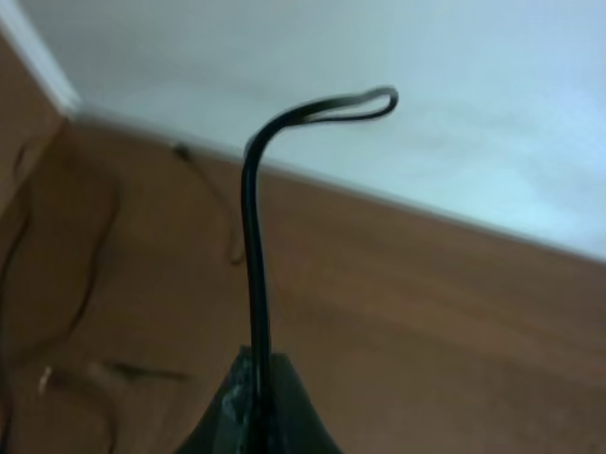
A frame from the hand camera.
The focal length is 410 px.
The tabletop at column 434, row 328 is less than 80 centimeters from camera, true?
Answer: yep
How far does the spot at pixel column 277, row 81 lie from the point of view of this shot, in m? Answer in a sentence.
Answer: From where the picture was taken, the spot at pixel column 277, row 81 is about 0.416 meters away.
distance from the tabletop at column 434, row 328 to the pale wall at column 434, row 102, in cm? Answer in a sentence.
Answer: The pale wall at column 434, row 102 lies at a distance from the tabletop at column 434, row 328 of about 24.8 centimeters.
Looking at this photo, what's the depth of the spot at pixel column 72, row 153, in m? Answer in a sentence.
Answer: From where the picture was taken, the spot at pixel column 72, row 153 is about 0.534 meters away.
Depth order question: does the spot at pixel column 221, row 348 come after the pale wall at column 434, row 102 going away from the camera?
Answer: yep
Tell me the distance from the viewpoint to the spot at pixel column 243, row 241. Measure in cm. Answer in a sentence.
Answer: From the lens, the spot at pixel column 243, row 241 is about 50.0 centimeters away.
